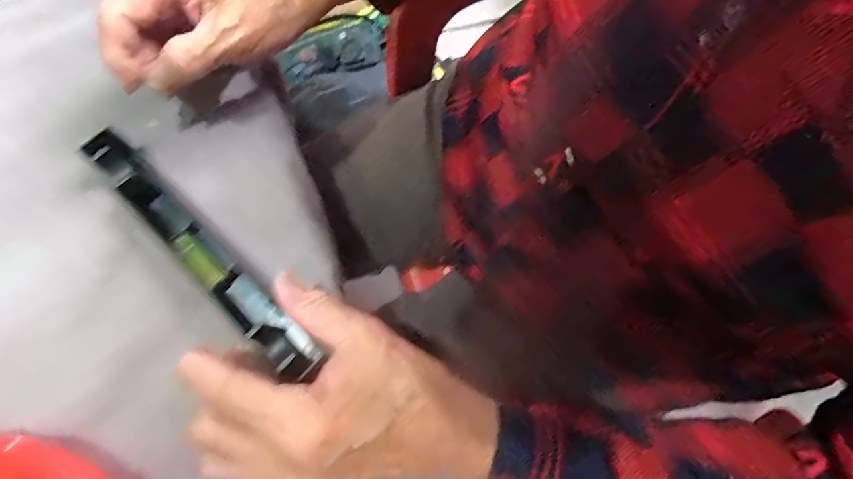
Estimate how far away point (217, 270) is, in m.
0.258
